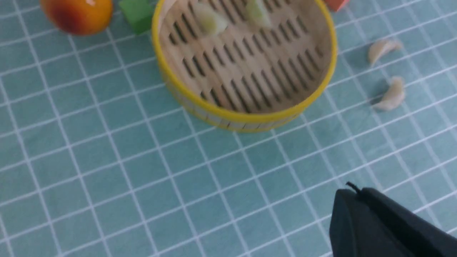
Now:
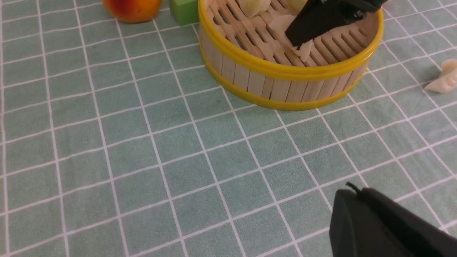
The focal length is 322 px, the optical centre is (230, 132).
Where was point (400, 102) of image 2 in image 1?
[347, 120]
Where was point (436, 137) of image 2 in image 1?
[374, 155]
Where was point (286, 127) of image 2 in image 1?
[243, 149]
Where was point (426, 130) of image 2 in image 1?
[366, 148]
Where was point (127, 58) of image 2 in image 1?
[85, 77]
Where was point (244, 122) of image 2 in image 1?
[205, 146]
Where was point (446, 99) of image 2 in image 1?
[389, 116]
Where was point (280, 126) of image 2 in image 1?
[238, 149]
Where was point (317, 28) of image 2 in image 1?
moved
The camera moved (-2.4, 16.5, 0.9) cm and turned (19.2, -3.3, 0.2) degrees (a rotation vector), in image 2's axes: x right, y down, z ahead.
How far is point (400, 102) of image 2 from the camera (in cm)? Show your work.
Match in image 1: (347, 120)
Lens distortion: small
Without the rotation = (347, 120) rotated by (-19.2, 3.3, -0.2) degrees = (375, 231)
Parallax in y = 231 - 102 = 129 px
Pixels from centre = 231 - 132 = 99 px
Depth = (focal length * move down - pixels from centre * move ahead) / parallax = (322 * 16.5 - 99 * 0.9) / 129 = (5313 - 89.1) / 129 = 5223.9 / 129 = 40.5 cm
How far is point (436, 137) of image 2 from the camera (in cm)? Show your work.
Match in image 1: (374, 155)
Lens distortion: small
Without the rotation = (374, 155) rotated by (-19.2, 3.3, -0.2) degrees = (411, 273)
Parallax in y = 273 - 137 = 136 px
Pixels from centre = 273 - 132 = 141 px
Depth = (focal length * move down - pixels from centre * move ahead) / parallax = (322 * 16.5 - 141 * 0.9) / 136 = (5313 - 126.9) / 136 = 5186.1 / 136 = 38.1 cm
